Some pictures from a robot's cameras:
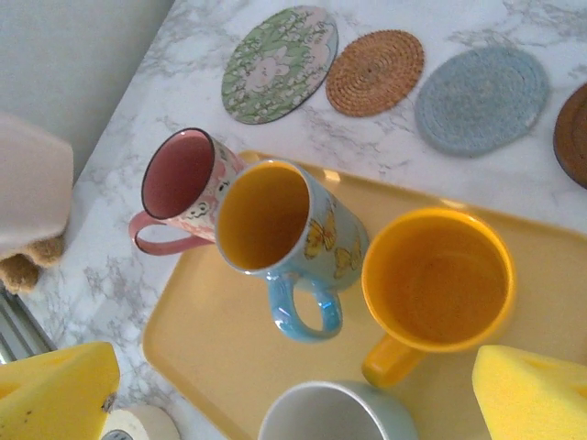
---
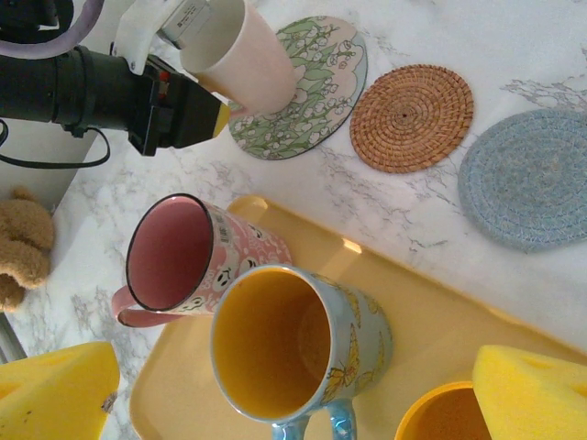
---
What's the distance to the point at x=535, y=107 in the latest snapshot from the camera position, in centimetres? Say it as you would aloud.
Twenty-eight centimetres.
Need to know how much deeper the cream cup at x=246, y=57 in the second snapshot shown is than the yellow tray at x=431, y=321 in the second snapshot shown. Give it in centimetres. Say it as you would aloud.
Four centimetres.
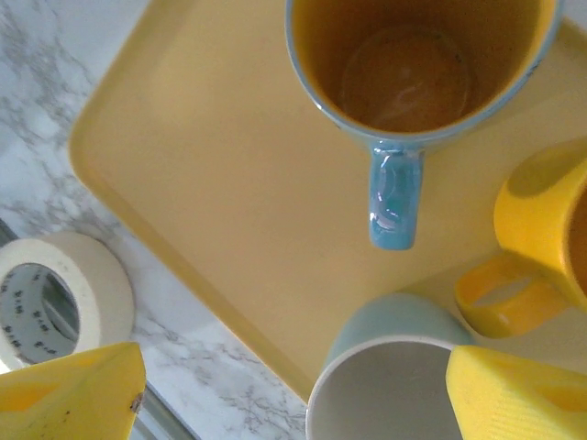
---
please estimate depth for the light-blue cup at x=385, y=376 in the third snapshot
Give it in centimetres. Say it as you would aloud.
Twenty-three centimetres.
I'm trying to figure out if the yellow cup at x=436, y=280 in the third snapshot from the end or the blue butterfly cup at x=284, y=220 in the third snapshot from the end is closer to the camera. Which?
The yellow cup.
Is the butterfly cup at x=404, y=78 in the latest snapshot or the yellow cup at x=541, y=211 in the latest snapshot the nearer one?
The yellow cup.
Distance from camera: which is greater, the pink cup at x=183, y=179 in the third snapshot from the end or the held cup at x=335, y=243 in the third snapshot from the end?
The pink cup.
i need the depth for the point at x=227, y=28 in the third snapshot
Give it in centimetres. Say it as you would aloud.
Twenty-five centimetres.
